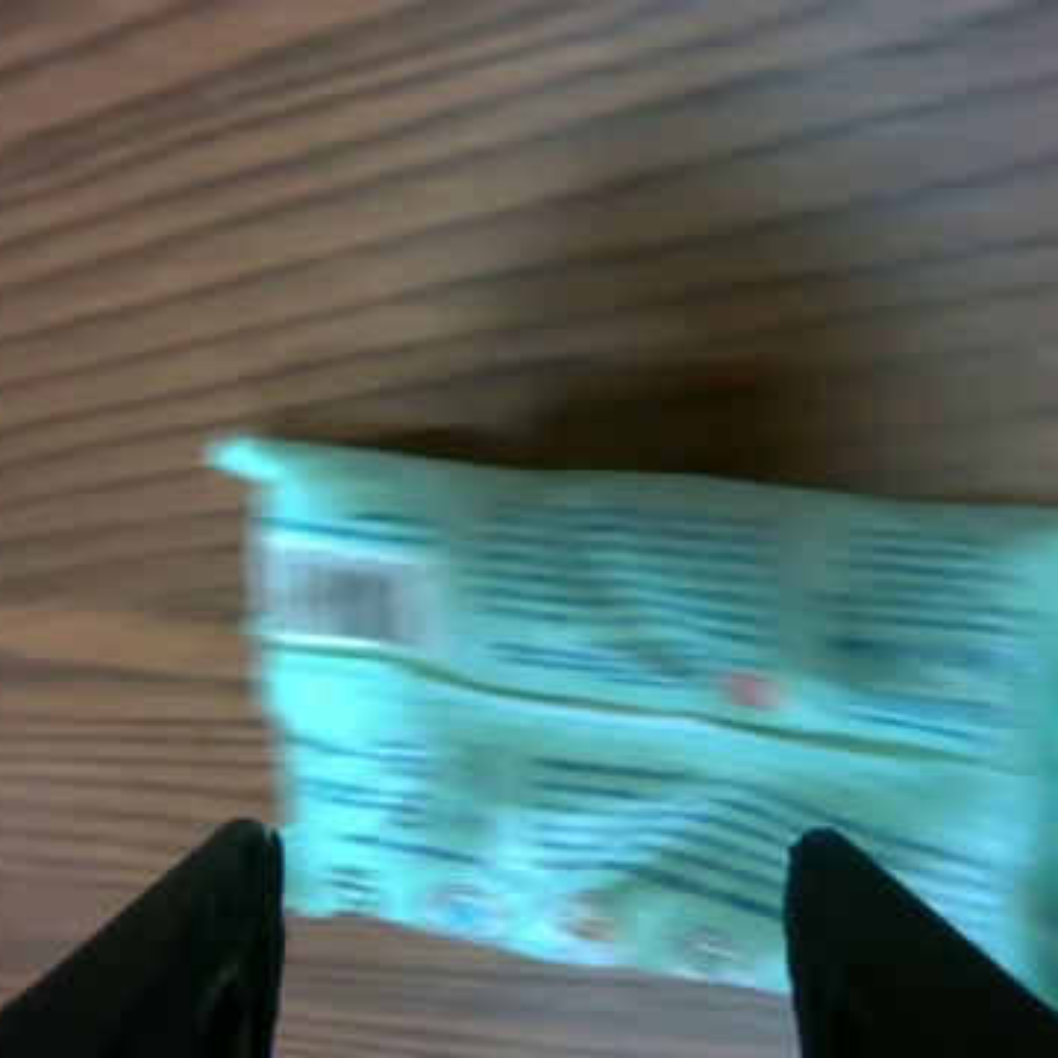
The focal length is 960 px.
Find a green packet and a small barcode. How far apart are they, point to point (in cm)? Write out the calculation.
Green packet: pixel (621, 674), depth ≈ 13.2 cm
Small barcode: pixel (342, 598), depth ≈ 14.0 cm
Gap across the image ≈ 4.2 cm
Depth gap = 14.0 - 13.2 = 0.8 cm
Total distance = sqrt(gap across the image^2 + depth gap^2) = sqrt(4.2^2 + 0.8^2) = 4.3 cm
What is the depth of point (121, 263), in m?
0.155
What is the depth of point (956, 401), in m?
0.134
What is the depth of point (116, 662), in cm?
17.4
